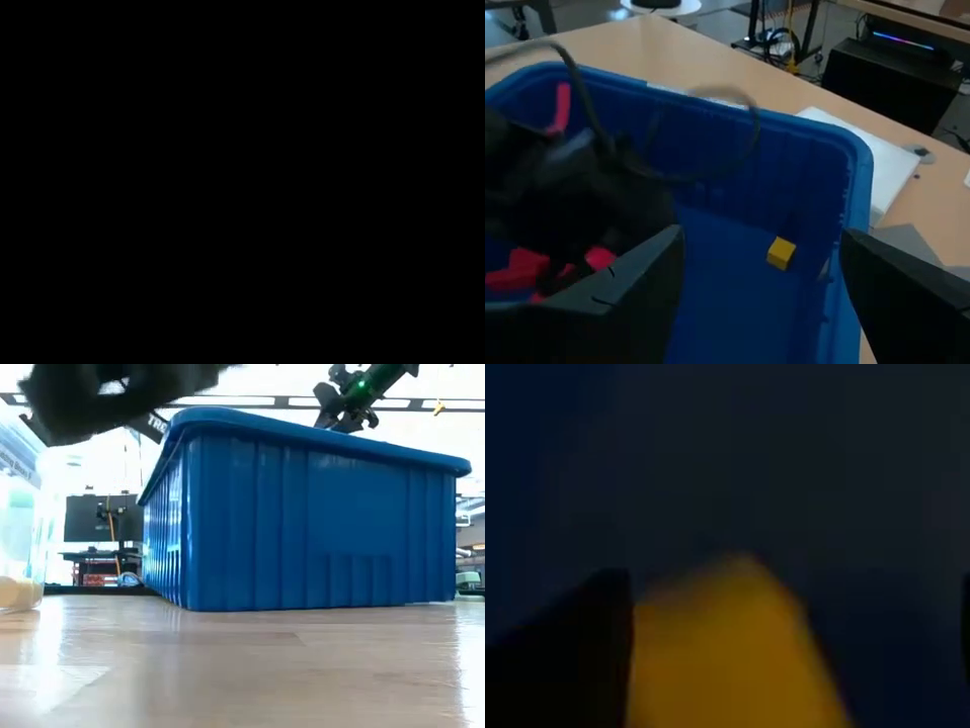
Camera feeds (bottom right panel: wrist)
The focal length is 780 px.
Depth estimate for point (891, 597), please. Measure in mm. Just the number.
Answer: 148
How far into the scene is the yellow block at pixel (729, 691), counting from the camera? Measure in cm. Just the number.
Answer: 12.5
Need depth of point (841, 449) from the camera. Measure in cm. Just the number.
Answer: 15.2
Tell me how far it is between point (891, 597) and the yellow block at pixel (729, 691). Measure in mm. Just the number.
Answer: 41
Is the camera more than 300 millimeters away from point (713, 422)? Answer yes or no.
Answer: No.
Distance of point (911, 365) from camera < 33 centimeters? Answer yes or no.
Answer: Yes.
